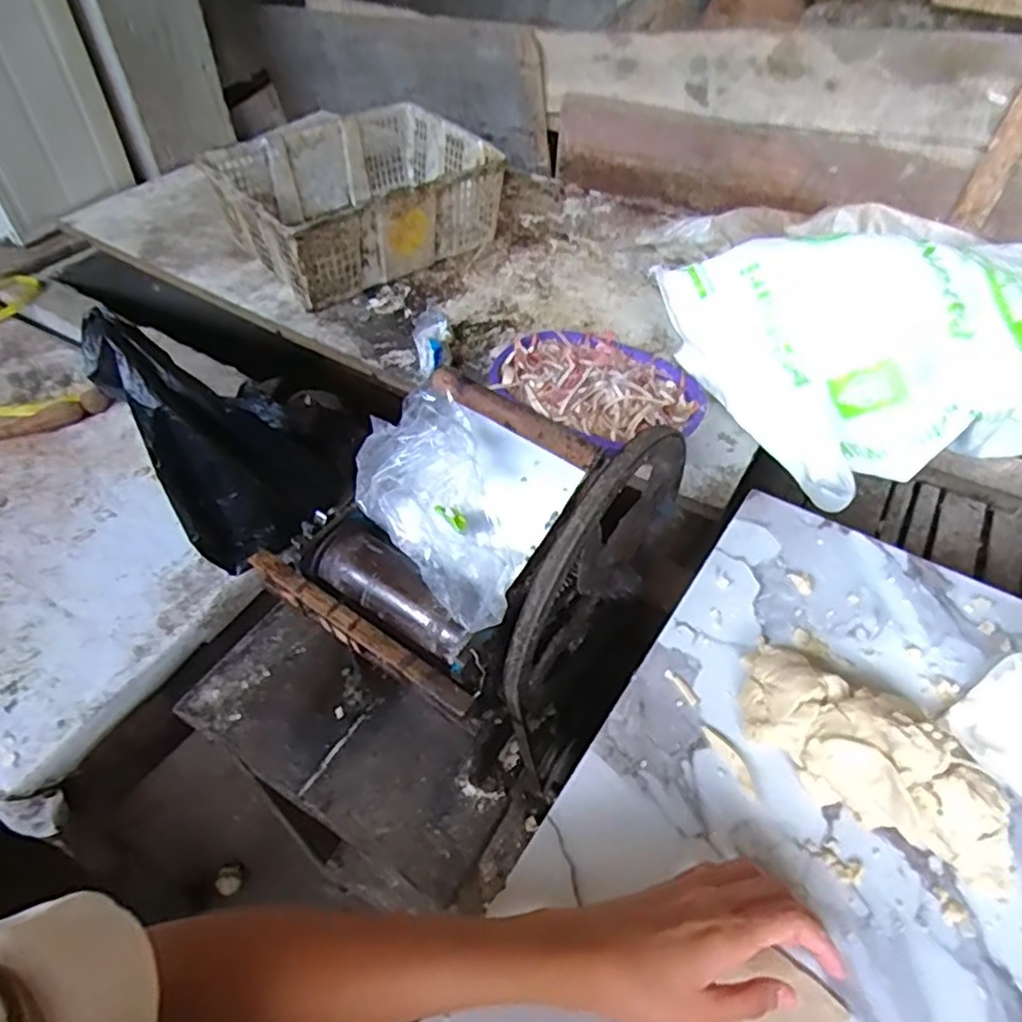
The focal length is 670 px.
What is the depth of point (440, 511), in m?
0.52
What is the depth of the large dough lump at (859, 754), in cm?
42.4
